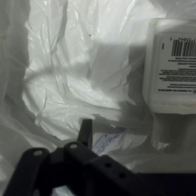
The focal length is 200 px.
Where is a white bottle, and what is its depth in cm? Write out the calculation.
Pixel: (183, 71)
Edges: (183, 114), (191, 20)
Size in pixels = √((191 - 183)² + (114 - 20)²) = 94 px
Actual size ≈ 7.1 cm
Distance = focal length · actual size / size in pixels = 200 · 7.1 / 94 = 15.1 cm
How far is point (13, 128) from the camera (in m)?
0.180
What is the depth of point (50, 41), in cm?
17.1
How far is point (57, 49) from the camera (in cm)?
17.4
